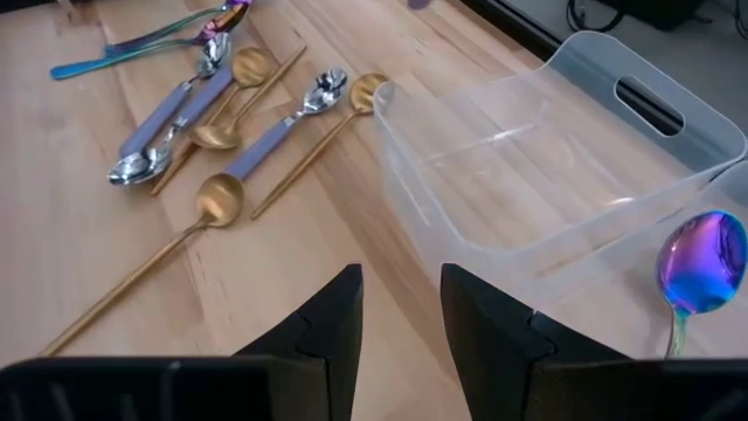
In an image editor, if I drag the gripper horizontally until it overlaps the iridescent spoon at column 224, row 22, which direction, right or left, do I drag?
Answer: Left.
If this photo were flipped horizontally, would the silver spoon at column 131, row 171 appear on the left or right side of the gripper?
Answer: Right.
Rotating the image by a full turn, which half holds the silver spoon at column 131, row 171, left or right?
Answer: Left.
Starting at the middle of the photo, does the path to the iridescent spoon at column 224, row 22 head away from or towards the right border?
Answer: Away from.
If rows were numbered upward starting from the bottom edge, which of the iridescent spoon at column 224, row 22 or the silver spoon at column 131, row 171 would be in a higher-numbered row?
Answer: The iridescent spoon.
